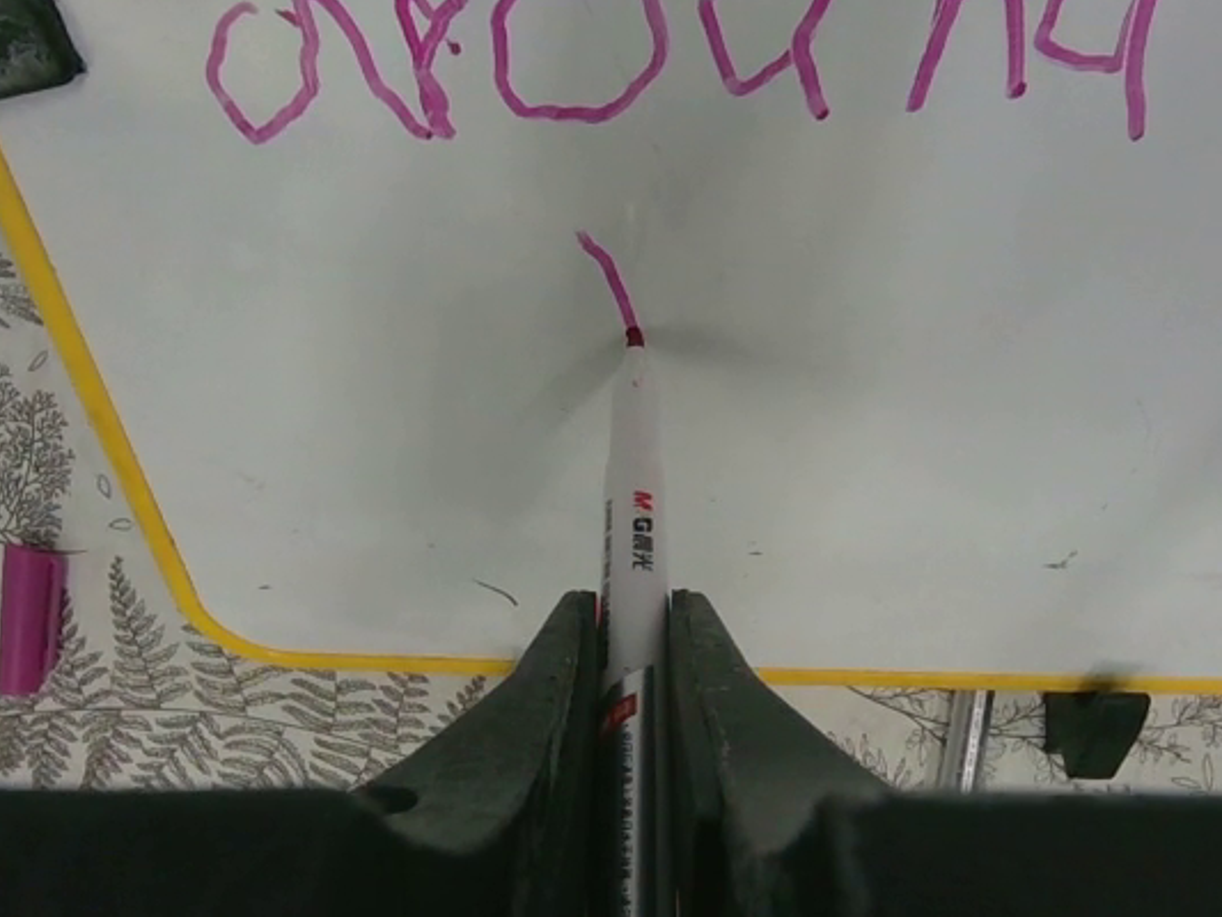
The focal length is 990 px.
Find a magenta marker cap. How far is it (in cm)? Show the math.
Position in the image: (33, 569)
Opposite edges: (24, 696), (35, 548)
Size in pixels = √((35 - 24)² + (696 - 548)²) = 148 px
Physical size ≈ 4.1 cm
Distance = focal length · physical size / size in pixels = 990 · 4.1 / 148 = 27.4 cm
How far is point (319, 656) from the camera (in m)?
0.26
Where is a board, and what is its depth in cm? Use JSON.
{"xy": [1092, 221], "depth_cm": 16.8}
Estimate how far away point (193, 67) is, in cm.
15.4
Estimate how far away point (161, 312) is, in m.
0.18
